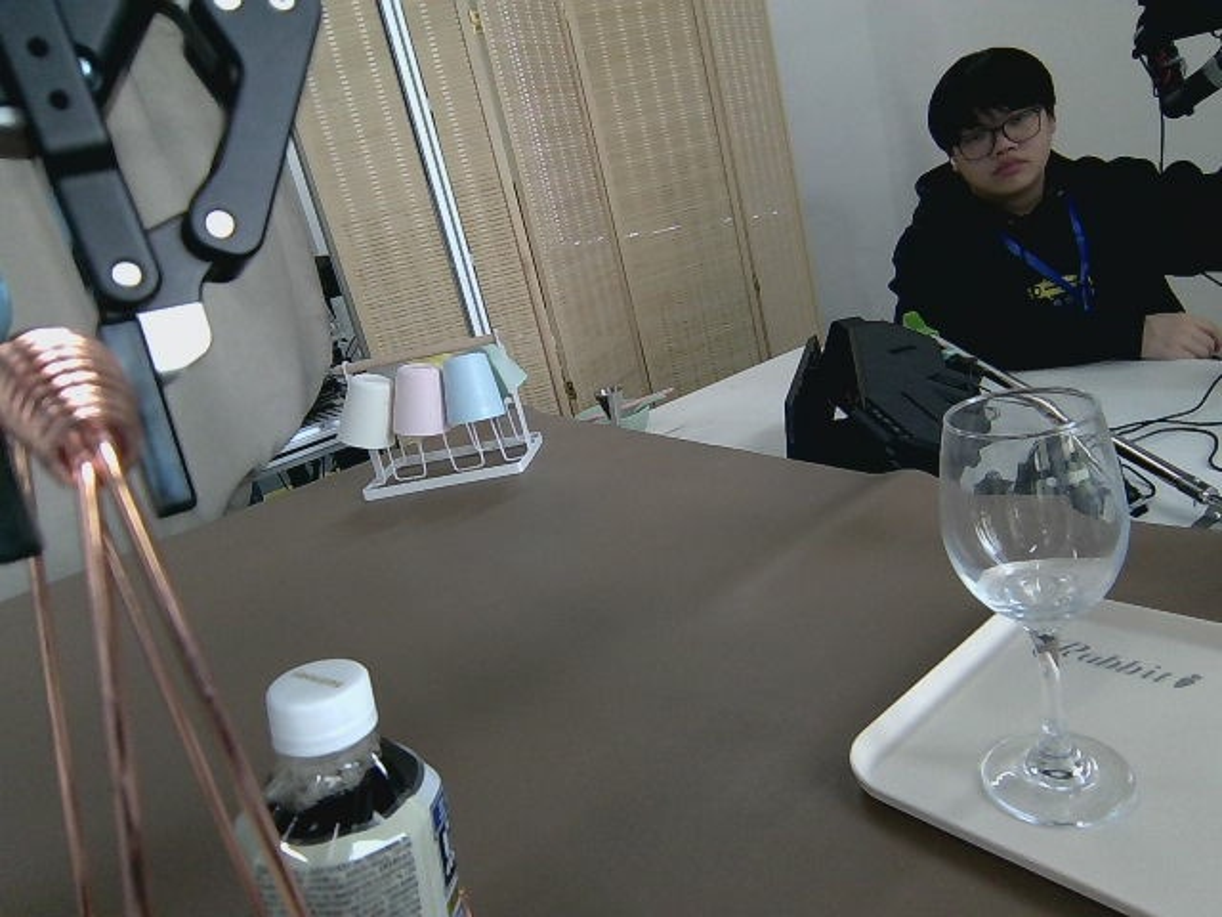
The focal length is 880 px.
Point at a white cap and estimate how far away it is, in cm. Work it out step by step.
Location: (319, 705)
Edges: (311, 664), (329, 754)
Size in pixels = sqrt((329 - 311)^2 + (754 - 664)^2) = 92 px
Physical size: about 2.8 cm
Depth = focal length * physical size / size in pixels = 880 * 2.8 / 92 = 26.8 cm
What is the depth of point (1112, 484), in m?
0.369
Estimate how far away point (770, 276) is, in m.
2.544
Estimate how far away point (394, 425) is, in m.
1.142
